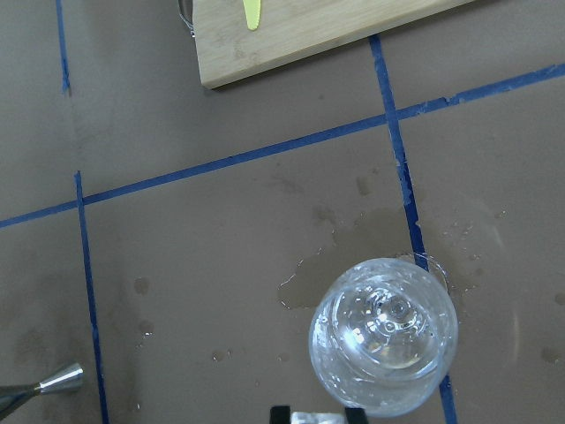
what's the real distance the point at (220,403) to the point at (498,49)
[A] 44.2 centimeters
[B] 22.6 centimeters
A
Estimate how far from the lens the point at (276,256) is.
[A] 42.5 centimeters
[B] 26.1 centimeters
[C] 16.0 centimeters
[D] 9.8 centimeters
A
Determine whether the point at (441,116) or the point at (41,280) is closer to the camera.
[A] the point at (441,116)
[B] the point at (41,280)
A
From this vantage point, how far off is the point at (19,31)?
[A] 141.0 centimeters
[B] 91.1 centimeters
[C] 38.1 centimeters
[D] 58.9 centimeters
D
